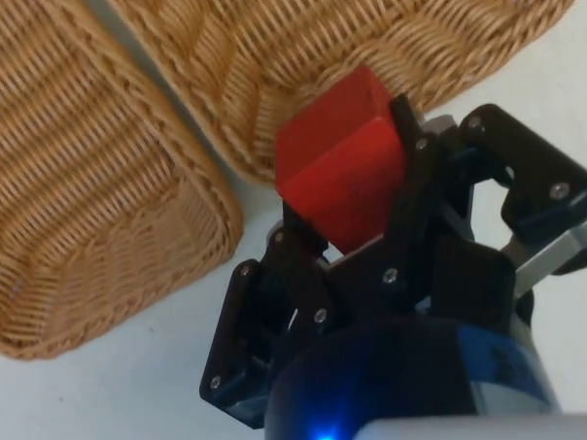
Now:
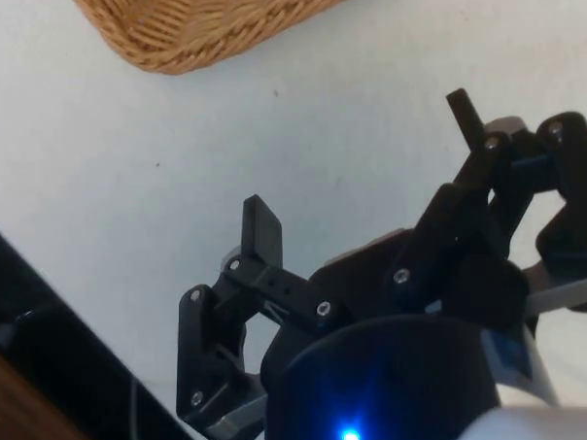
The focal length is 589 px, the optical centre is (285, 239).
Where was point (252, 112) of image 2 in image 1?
[134, 348]
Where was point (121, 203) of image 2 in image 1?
[35, 435]
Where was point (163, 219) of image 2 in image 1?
out of view
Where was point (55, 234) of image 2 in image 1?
out of view
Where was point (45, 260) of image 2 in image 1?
out of view
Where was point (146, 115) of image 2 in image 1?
[41, 365]
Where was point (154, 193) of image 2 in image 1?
[62, 423]
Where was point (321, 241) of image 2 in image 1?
[224, 434]
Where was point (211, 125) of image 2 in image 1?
[101, 363]
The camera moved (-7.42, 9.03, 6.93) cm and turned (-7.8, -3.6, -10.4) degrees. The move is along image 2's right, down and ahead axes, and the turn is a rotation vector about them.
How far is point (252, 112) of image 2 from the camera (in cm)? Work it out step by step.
Same point in image 1: (134, 348)
Lens distortion: small
Corrected for the turn = (134, 348) rotated by (7.8, 3.6, 10.4) degrees = (165, 241)
Shift in y = 241 - 112 = 129 px
Pixels from centre = 241 - 239 = 2 px
Depth = (focal length * move down - pixels from centre * move ahead) / shift = (589 * 9.03 - 2 * 6.93) / 129 = (5318.67 - 13.86) / 129 = 5304.81 / 129 = 41.1 cm
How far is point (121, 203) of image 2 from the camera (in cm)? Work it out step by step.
Same point in image 1: (35, 435)
Lens distortion: small
Corrected for the turn = (35, 435) rotated by (7.8, 3.6, 10.4) degrees = (62, 304)
Shift in y = 304 - 203 = 101 px
Pixels from centre = 304 - 239 = 65 px
Depth = (focal length * move down - pixels from centre * move ahead) / shift = (589 * 9.03 - 65 * 6.93) / 101 = (5318.67 - 450.45) / 101 = 4868.22 / 101 = 48.2 cm
